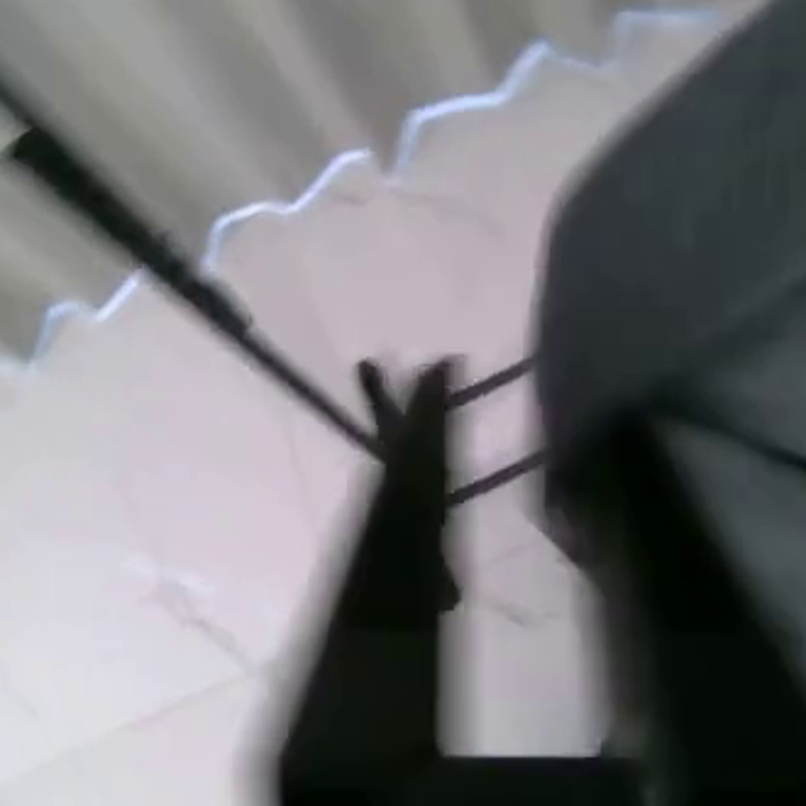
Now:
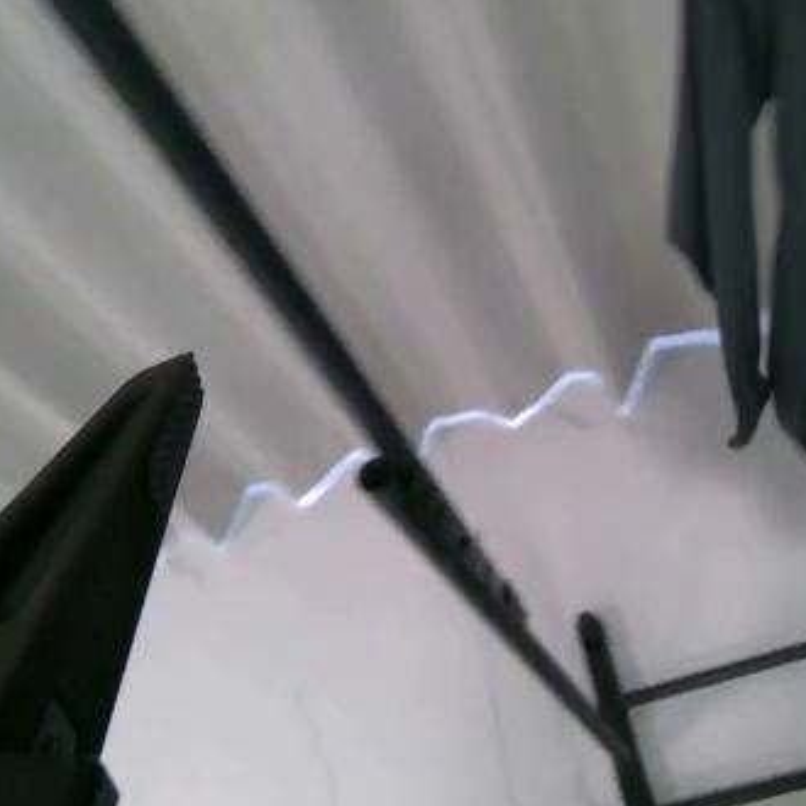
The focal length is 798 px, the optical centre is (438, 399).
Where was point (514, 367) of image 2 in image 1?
[282, 152]
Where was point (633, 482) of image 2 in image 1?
[402, 245]
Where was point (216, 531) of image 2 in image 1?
[24, 352]
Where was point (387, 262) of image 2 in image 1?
[125, 46]
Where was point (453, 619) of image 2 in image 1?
[252, 390]
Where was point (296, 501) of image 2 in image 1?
[96, 316]
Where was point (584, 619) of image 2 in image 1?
[363, 366]
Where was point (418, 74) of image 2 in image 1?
out of view
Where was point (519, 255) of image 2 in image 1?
[259, 29]
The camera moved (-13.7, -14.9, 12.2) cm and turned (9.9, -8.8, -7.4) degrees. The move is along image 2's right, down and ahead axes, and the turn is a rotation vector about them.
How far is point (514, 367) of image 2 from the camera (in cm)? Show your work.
Same point in image 1: (282, 152)
Lens distortion: small
With the camera's turn undone = (282, 152) rotated by (-9.9, 8.8, 7.4) degrees = (432, 290)
Parallax in x = 432 − 514 = -82 px
Pixels from centre = 432 − 438 = -6 px
Depth = (focal length × move right − pixels from centre × move ahead) / parallax = (798 × (-13.7) − (-6) × 12.2) / (-82) = (-10932.6 − (-73.2)) / (-82) = -10859.4 / (-82) = 132.4 cm
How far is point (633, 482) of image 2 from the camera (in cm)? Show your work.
Same point in image 1: (402, 245)
Lens distortion: small
With the camera's turn undone = (402, 245) rotated by (-9.9, 8.8, 7.4) degrees = (536, 389)
Parallax in x = 536 − 633 = -97 px
Pixels from centre = 536 − 438 = 98 px
Depth = (focal length × move right − pixels from centre × move ahead) / parallax = (798 × (-13.7) − 98 × 12.2) / (-97) = (-10932.6 − 1195.6) / (-97) = -12128.2 / (-97) = 125.0 cm
